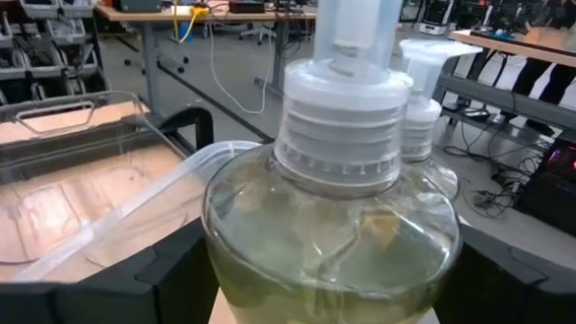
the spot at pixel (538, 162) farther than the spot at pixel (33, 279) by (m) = 1.87
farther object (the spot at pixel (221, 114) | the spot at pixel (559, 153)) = spot at pixel (221, 114)
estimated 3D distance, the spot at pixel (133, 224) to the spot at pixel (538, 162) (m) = 2.46
